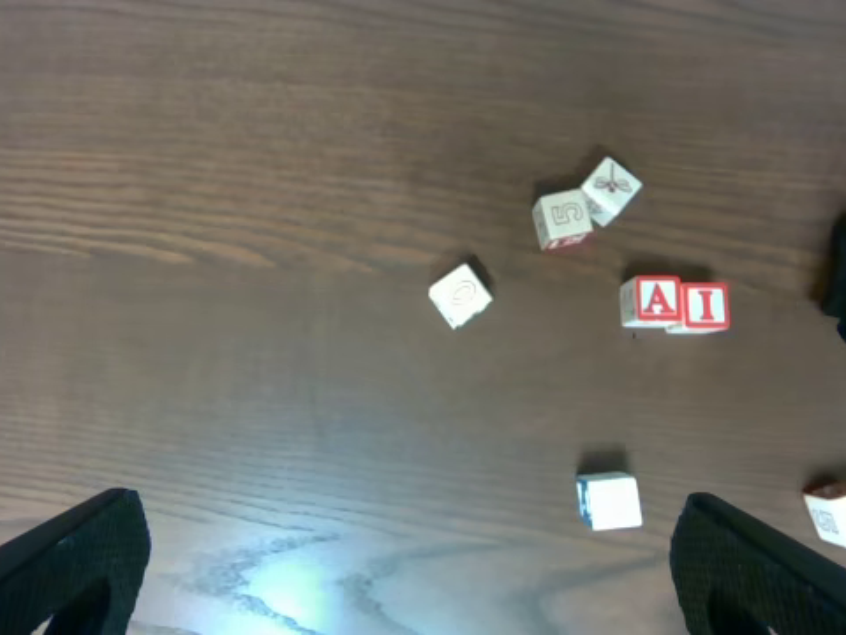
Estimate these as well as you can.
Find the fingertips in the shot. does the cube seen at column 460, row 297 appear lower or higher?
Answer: higher
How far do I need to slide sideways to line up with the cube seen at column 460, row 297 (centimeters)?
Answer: 3.7 to the right
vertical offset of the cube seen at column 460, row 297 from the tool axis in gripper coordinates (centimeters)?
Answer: 8.0 down
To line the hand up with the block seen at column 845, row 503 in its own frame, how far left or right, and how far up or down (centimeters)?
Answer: 27.4 to the right, 18.5 down
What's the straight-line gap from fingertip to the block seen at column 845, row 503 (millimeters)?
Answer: 384
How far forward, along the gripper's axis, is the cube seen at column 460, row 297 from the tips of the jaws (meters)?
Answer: 0.272
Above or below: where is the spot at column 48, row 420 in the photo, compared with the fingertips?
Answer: above
